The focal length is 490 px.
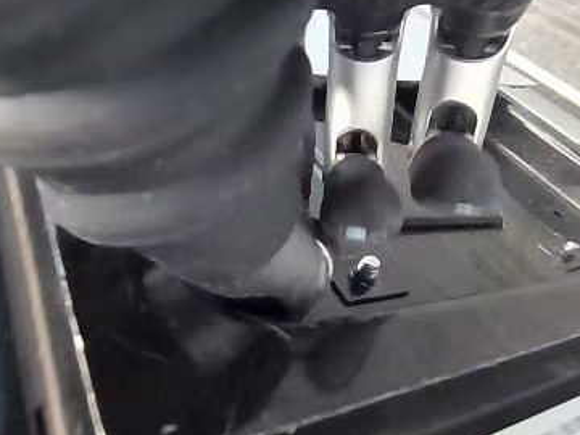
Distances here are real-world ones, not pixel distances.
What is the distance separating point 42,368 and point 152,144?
0.050m

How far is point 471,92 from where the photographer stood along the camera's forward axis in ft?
0.374

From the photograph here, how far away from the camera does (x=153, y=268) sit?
0.099m

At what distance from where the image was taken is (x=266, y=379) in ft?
0.280

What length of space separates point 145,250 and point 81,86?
0.026m

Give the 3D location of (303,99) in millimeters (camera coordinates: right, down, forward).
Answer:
(2, -15, 61)

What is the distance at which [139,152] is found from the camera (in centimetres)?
4.8

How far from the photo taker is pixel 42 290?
3.23 inches

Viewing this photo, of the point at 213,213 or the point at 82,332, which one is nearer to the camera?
the point at 213,213

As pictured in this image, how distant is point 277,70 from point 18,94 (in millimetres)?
27

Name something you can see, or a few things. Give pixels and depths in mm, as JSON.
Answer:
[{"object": "door", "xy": [239, 416], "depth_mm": 79}]

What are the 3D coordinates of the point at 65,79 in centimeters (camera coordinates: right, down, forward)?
(-2.0, -1.2, 4.3)

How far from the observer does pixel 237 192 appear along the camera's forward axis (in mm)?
60

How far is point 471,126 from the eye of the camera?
12.0 cm

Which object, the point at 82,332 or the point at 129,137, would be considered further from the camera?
the point at 82,332

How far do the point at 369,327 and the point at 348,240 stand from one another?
1.8cm

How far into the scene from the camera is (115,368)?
3.36 inches
